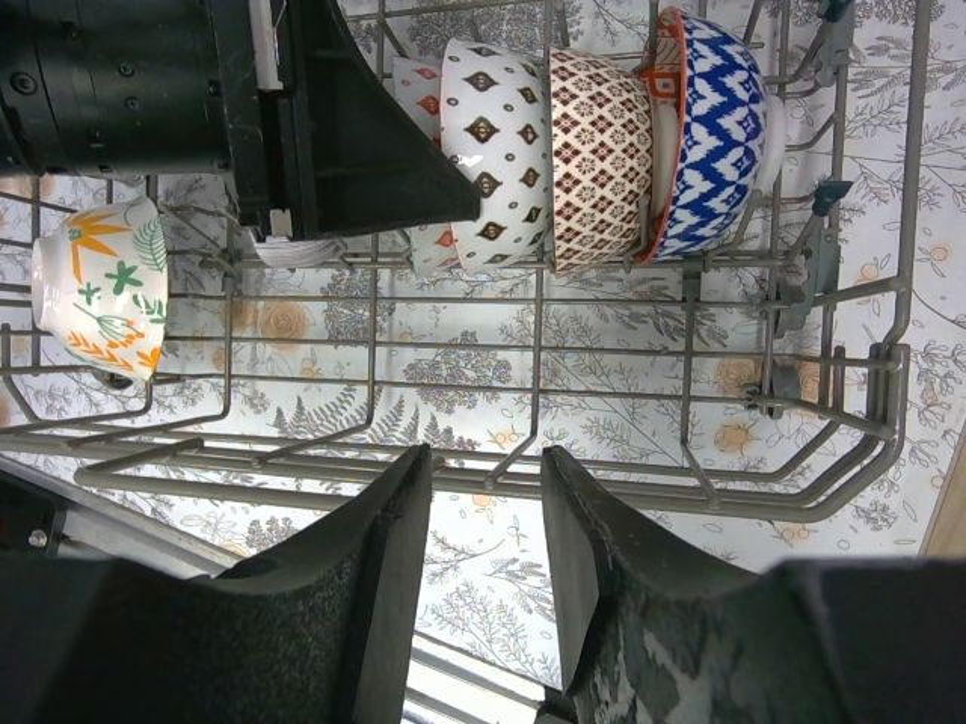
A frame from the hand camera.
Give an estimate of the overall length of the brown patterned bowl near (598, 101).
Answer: 3.6 inches
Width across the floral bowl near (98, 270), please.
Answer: 3.1 inches
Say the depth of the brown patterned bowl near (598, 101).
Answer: 10.1 inches
